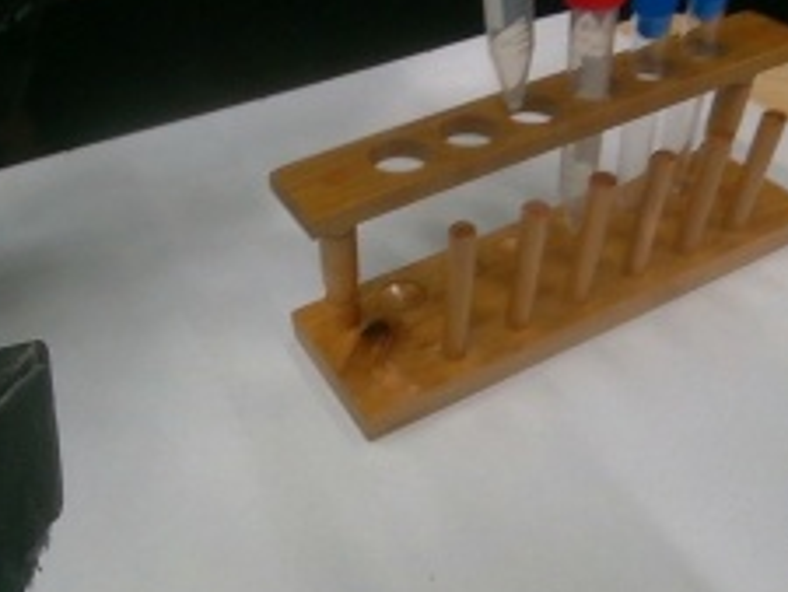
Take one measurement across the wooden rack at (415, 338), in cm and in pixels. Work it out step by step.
Actual size ≈ 20.9 cm
Edges: (294, 314), (776, 142)
Size in pixels = √((776 − 294)² + (314 − 142)²) = 512 px
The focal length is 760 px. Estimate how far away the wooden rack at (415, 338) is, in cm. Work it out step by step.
Distance = focal length × actual size / size in pixels = 760 × 20.9 / 512 = 31.0 cm
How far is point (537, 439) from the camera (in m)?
0.285
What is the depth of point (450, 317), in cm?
28.3
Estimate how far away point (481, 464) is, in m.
0.278
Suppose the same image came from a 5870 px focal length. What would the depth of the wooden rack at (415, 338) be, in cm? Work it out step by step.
Distance = focal length × actual size / size in pixels = 5870 × 20.9 / 512 = 239.6 cm
